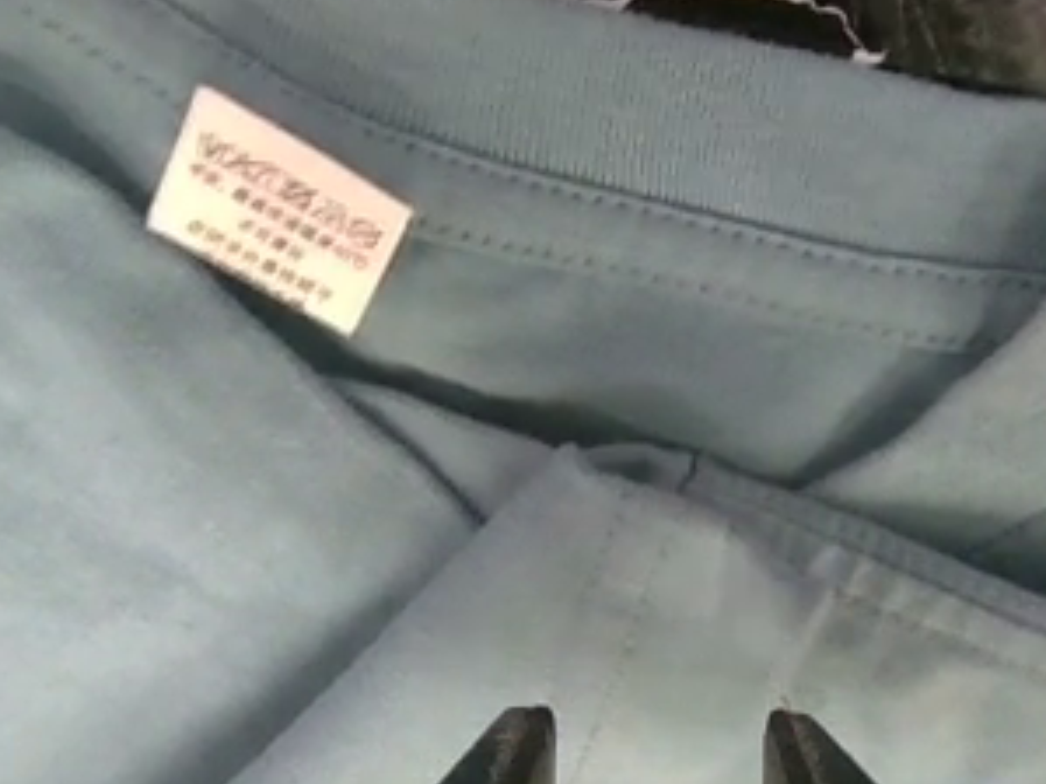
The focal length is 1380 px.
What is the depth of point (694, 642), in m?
0.17
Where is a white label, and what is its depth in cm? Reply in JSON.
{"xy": [250, 201], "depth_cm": 14.8}
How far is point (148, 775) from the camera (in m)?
0.22
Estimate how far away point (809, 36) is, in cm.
14.1
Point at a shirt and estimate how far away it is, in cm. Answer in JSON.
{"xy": [22, 596], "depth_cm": 19.8}
